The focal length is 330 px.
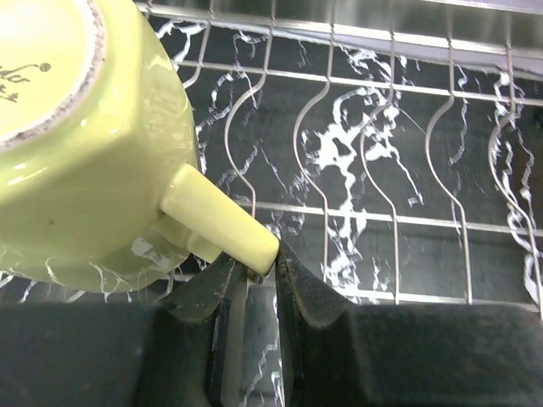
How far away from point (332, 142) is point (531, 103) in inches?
6.49

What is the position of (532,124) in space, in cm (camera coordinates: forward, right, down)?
(25.3, 20.5, -6.3)

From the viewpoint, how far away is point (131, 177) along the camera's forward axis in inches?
3.78

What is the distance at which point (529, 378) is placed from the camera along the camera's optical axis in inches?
1.17

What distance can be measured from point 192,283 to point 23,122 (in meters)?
0.06

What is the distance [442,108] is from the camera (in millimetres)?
252

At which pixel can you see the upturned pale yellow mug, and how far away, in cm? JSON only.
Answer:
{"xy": [93, 162], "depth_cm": 8.5}

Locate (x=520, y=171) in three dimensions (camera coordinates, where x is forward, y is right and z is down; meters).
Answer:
(0.242, 0.188, -0.025)

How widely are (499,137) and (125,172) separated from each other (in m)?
0.27

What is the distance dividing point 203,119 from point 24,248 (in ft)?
0.53

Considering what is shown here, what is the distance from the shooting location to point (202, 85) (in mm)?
247

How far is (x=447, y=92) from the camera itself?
25.6cm

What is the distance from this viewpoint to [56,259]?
110 millimetres

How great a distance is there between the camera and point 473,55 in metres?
0.26

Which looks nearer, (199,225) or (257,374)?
(199,225)

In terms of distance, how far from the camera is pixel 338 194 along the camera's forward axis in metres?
0.23

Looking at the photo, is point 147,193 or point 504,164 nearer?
point 147,193

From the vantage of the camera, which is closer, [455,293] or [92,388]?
[92,388]
